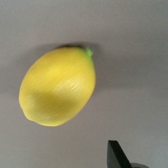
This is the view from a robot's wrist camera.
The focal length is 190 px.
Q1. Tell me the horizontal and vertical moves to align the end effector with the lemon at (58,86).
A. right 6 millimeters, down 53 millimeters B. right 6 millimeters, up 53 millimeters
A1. B

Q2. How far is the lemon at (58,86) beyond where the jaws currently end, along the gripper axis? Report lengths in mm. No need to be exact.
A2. 8 millimeters.

